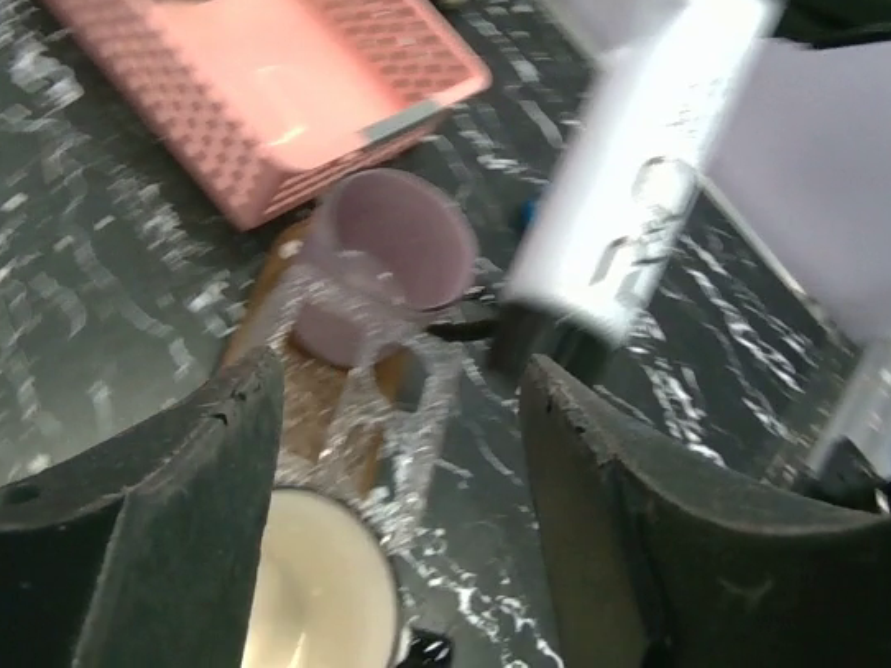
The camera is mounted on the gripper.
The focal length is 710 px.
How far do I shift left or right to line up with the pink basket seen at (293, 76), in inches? 3.5 in to the left.
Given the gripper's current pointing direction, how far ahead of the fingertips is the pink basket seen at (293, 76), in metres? 0.390 m.
